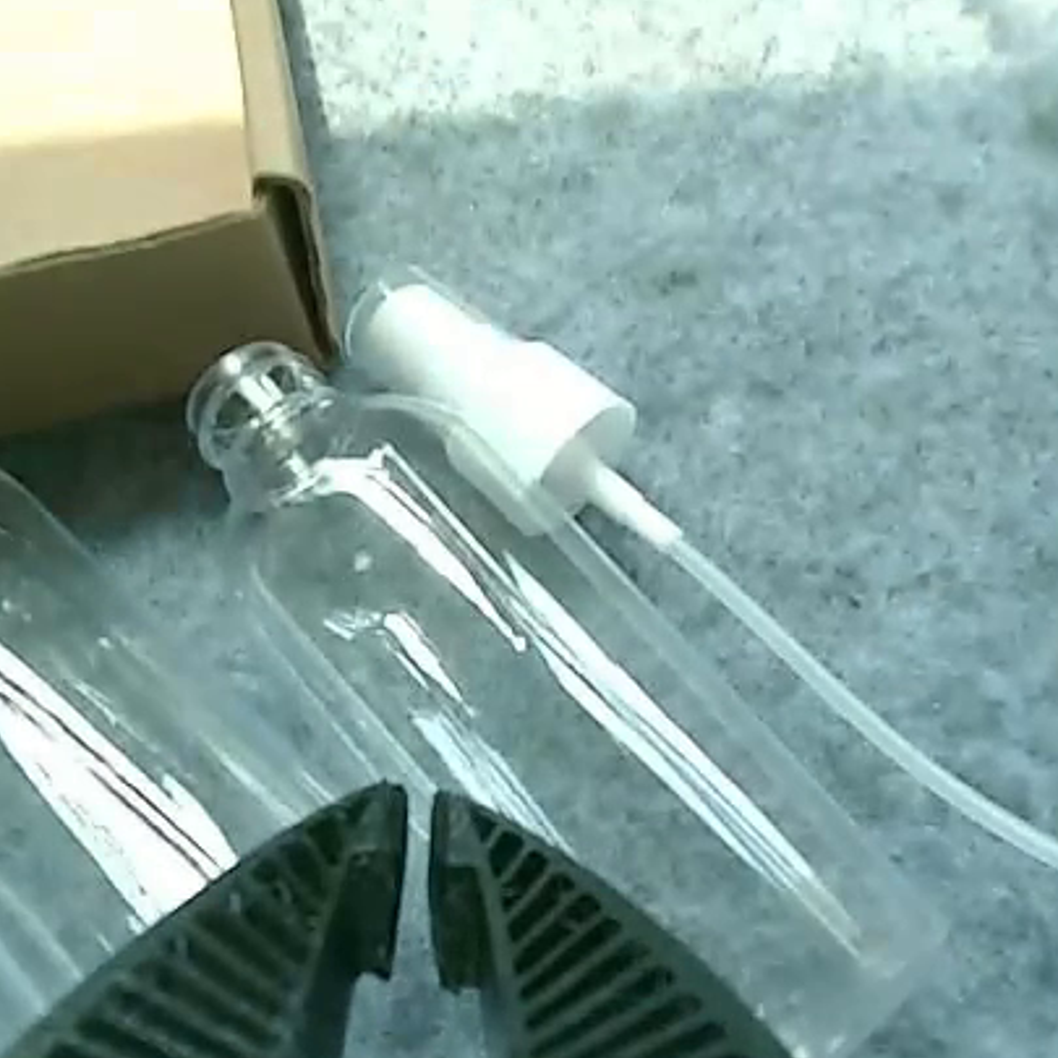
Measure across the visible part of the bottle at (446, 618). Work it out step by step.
True size ≈ 12.7 cm
Edge pixels: (195, 390), (882, 1014)
Size in pixels = √((882 − 195)² + (1014 − 390)²) = 928 px
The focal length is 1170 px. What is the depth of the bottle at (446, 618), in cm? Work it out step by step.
Depth = focal length × true size ÷ size in pixels = 1170 × 12.7 ÷ 928 = 16.0 cm
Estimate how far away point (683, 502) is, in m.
0.173
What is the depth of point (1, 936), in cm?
15.7
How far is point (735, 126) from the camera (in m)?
0.198
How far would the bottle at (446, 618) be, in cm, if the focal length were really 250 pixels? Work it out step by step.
Depth = focal length × true size ÷ size in pixels = 250 × 12.7 ÷ 928 = 3.4 cm
